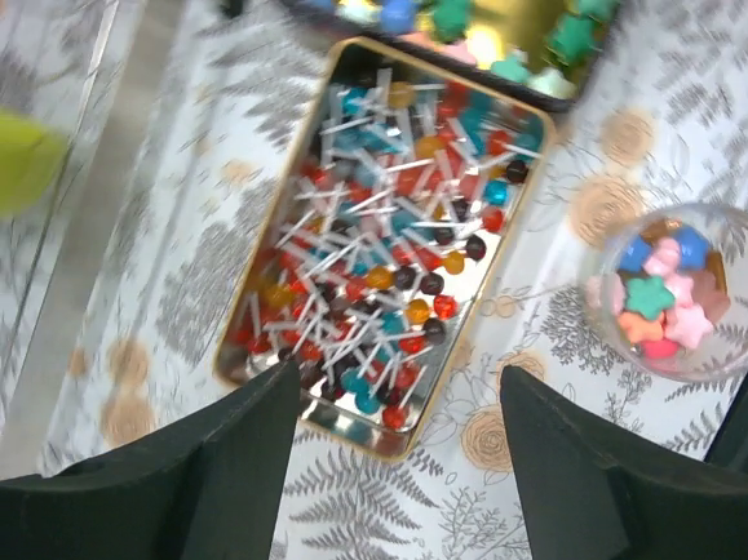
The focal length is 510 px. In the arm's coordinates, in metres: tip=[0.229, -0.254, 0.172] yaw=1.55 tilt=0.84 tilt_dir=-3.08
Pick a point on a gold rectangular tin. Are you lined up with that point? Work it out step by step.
Gold rectangular tin: at (385, 444)
Where the gripper would land, going straight down: (424, 335)
Offset right in the picture ≈ -0.021 m
Offset up in the picture ≈ -0.059 m
Picture right, in the arm's axes = (cos(yaw), sin(yaw)) = (cos(1.55), sin(1.55)) = (0.021, 1.000)
Picture up, in the arm's axes = (-sin(yaw), cos(yaw)) = (-1.000, 0.021)
Move = offset right × picture right + offset up × picture up = -0.021 × (0.021, 1.000) + (-0.059) × (-1.000, 0.021) = (0.059, -0.022) m
Goal = tip + move = (0.229, -0.254) + (0.059, -0.022) = (0.288, -0.276) m
Length of the move = √(0.059² + (-0.022)²) = 0.063 m
Lined up (within 0.02 m)? 0.063 ≥ 0.02, so no
